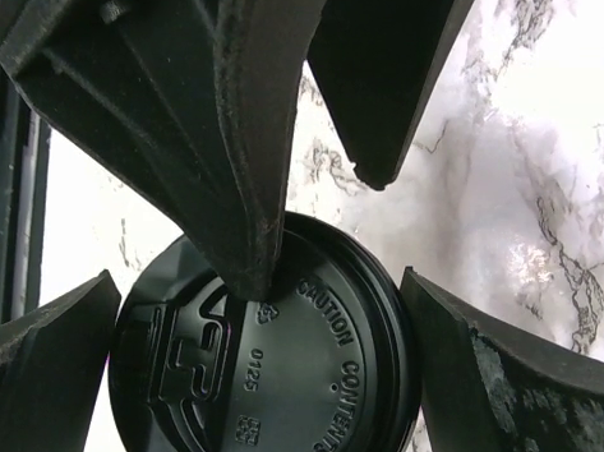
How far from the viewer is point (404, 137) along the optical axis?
0.490ft

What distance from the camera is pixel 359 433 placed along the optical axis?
118mm

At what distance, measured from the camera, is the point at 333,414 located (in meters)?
0.12

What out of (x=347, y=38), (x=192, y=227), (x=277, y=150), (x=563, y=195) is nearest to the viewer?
(x=277, y=150)

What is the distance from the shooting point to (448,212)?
235 millimetres

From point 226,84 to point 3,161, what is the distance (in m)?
0.35

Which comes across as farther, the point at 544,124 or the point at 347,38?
the point at 544,124

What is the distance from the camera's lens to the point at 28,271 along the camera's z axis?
0.33 metres

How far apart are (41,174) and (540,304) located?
316mm

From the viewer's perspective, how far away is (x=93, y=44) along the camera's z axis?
0.294 feet

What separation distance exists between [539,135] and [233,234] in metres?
0.17

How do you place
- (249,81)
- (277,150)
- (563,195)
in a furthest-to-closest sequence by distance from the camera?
(563,195) → (277,150) → (249,81)

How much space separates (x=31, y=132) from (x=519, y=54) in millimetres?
322

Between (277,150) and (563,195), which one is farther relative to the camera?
(563,195)

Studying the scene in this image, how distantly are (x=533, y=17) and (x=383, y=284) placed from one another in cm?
17.6

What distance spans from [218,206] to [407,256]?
0.484 feet

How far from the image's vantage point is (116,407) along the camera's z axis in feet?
0.45

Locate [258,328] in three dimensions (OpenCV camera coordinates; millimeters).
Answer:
(-12, 27, 132)

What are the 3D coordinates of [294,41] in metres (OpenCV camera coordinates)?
(-0.001, -0.026, 0.070)

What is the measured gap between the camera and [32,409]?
0.10 m

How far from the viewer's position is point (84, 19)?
8.3 centimetres

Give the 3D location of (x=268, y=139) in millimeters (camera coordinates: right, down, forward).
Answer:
(-6, -15, 85)

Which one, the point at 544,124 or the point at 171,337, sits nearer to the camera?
the point at 171,337
